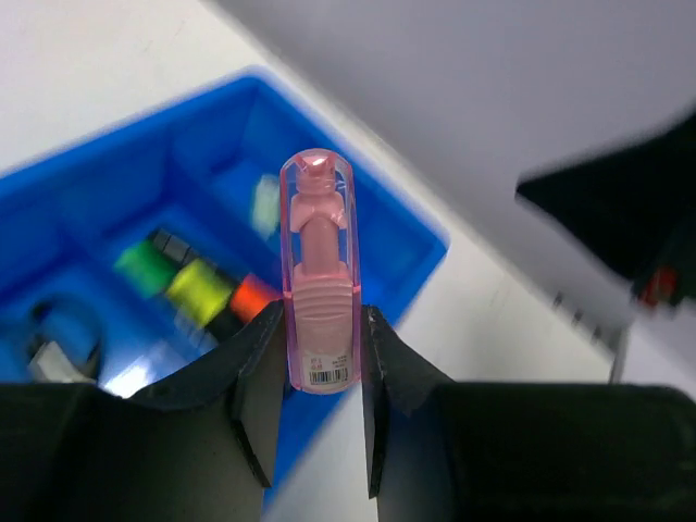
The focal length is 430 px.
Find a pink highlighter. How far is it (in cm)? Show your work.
Location: (318, 190)
Edge pixels: (313, 149), (328, 393)
Size in the image = sqrt((328 - 313)^2 + (393 - 149)^2) = 244 px
Real size ≈ 8.0 cm
Distance = focal length * real size / size in the image = 430 * 8.0 / 244 = 14.1 cm
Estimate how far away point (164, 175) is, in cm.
29.8
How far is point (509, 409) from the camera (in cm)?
3.3
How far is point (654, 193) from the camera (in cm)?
17.9
